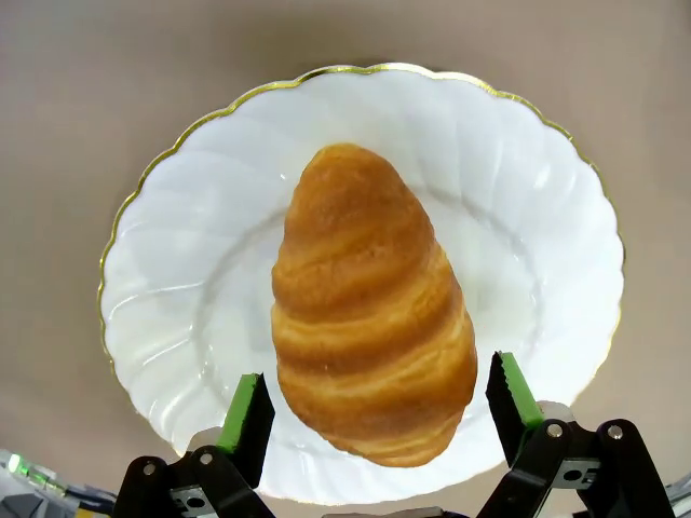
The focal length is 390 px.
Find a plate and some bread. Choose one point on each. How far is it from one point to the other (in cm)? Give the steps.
Plate: pixel (516, 205), depth ≈ 12.3 cm
Bread: pixel (373, 326), depth ≈ 10.5 cm
Gap across the image ≈ 6.2 cm
Depth gap = 12.3 - 10.5 = 1.8 cm
Straight-line distance = sqrt(gap across the image^2 + depth gap^2) = sqrt(6.2^2 + 1.8^2) = 6.5 cm
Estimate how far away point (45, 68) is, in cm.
9.5
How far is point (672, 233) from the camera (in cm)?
14.7
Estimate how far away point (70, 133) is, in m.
0.109
